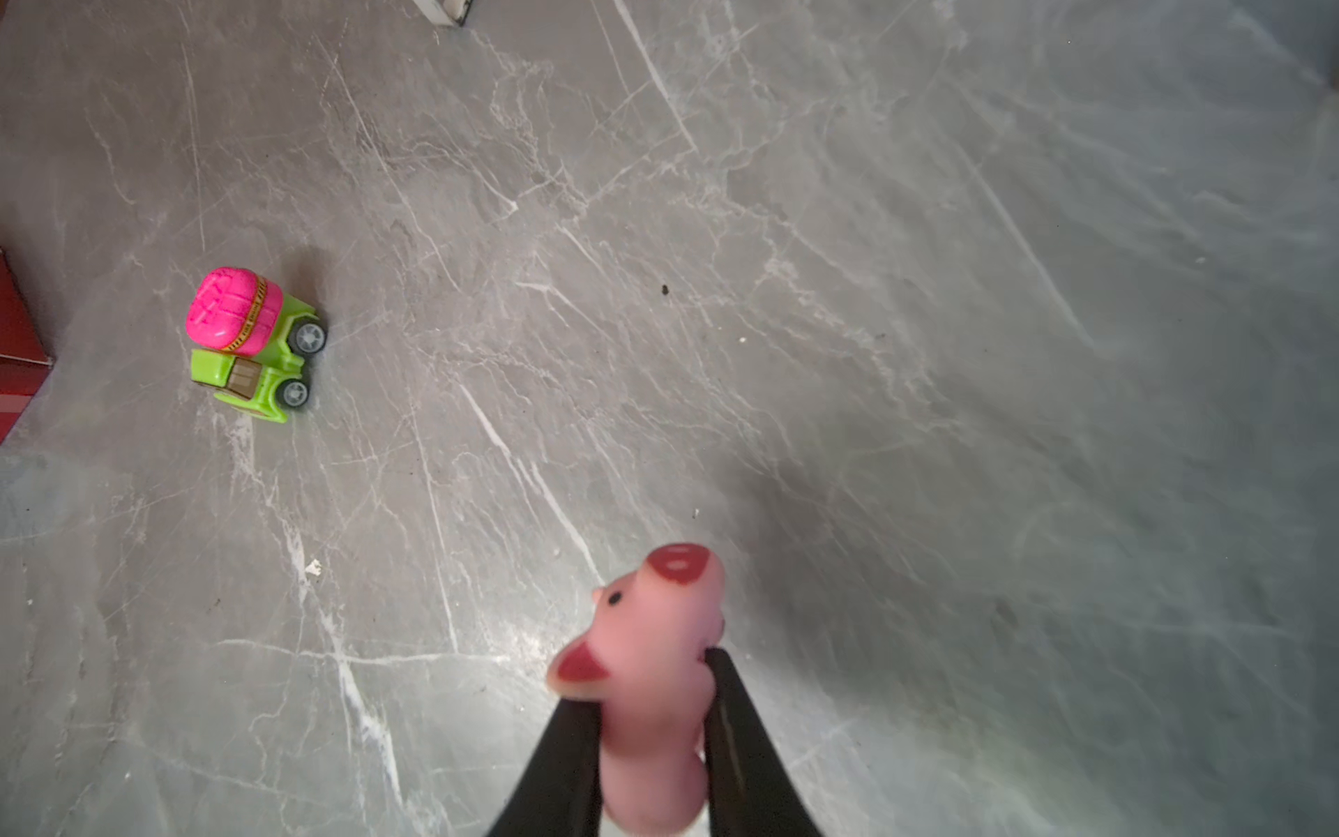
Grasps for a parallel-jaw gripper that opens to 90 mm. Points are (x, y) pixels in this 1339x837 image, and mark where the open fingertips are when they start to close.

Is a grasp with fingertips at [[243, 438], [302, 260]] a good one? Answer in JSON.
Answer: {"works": true}

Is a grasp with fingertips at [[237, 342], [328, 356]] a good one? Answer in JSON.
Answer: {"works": true}

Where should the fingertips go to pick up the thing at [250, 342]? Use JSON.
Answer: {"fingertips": [[274, 458], [292, 252]]}

